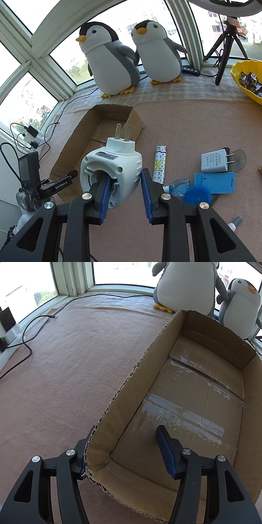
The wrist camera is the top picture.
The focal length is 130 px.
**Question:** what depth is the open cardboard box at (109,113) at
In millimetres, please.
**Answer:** 374mm

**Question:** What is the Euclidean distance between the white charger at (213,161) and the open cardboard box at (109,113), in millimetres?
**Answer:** 300mm

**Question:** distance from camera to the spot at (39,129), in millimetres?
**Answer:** 612mm

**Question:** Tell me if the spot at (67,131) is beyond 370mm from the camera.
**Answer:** Yes

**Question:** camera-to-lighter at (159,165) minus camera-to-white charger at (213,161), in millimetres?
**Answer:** 60mm

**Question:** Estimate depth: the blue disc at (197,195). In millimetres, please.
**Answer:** 164mm

